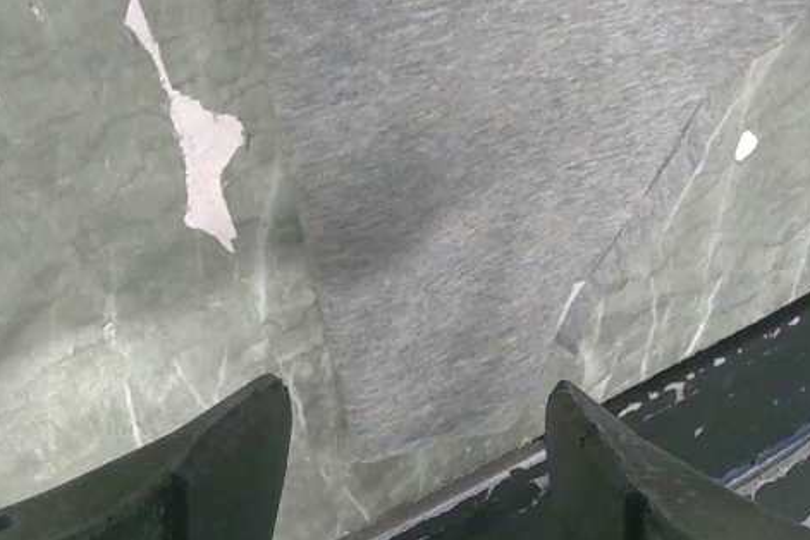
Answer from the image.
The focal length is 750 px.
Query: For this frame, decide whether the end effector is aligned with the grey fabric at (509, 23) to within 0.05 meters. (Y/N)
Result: Y
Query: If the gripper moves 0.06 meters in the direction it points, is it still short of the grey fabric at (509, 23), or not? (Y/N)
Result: Y
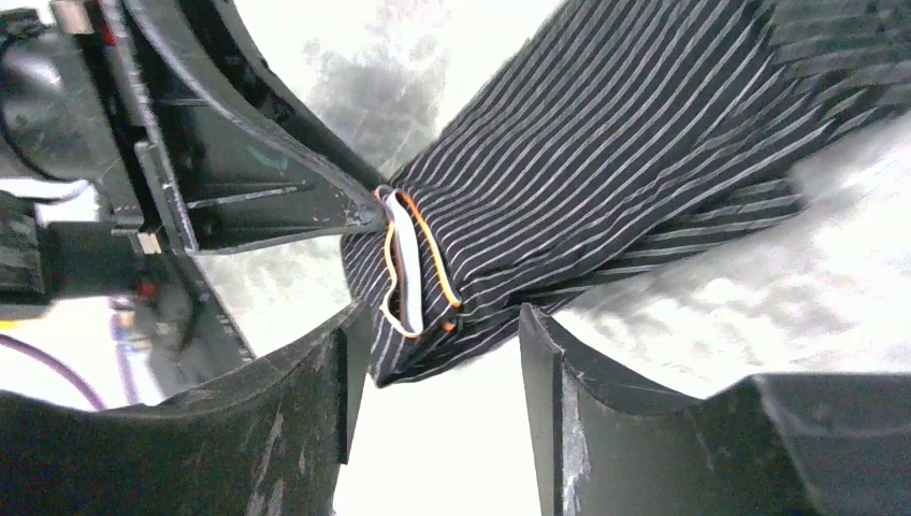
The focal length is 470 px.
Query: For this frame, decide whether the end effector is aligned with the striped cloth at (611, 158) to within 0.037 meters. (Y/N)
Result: N
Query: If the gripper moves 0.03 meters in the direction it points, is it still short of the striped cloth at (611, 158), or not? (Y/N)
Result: Y
